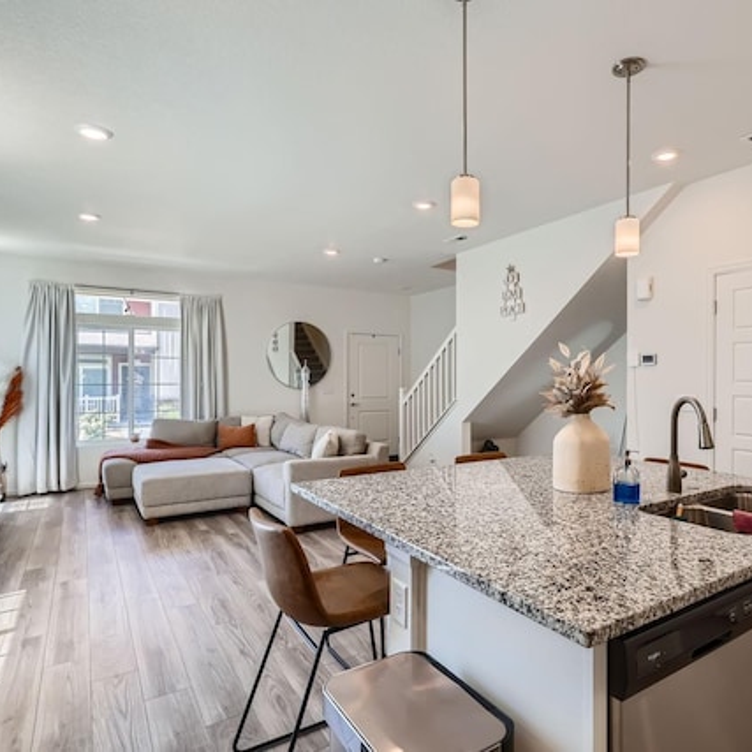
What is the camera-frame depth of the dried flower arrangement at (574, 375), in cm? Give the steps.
Opposite edges: (565, 344), (565, 417)
Actual span across the view ~ 26.9 cm
Span in the image = 417 - 344 = 73 px
Focal length ~ 540 px
Depth = focal length * actual span / span in the image = 540 * 26.9 / 73 = 199.0 cm
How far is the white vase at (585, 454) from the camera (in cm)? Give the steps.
Opposite edges: (581, 414), (581, 494)
Actual span across the view ~ 29.3 cm
Span in the image = 494 - 414 = 80 px
Depth = focal length * actual span / span in the image = 540 * 29.3 / 80 = 197.8 cm
